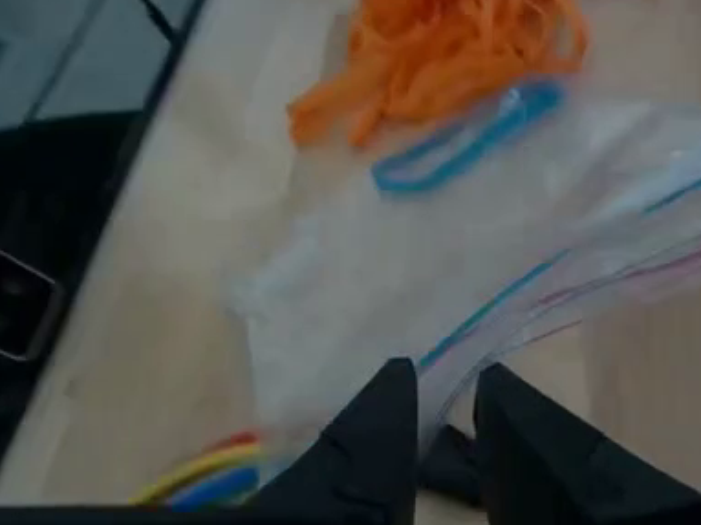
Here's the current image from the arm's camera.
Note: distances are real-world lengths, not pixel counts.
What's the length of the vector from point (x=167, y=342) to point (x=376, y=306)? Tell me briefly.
Point (x=167, y=342) and point (x=376, y=306) sit about 0.098 m from each other.
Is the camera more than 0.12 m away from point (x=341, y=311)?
yes
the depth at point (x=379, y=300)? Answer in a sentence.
The estimated depth of point (x=379, y=300) from the camera is 0.216 m.
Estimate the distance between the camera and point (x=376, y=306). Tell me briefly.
Point (x=376, y=306) lies at roughly 0.215 m from the camera.
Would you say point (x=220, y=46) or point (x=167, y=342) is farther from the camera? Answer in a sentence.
Between point (x=220, y=46) and point (x=167, y=342), the more distant from the lens is point (x=220, y=46).
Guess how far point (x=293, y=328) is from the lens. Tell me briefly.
By my estimate, point (x=293, y=328) is 0.228 m from the camera.
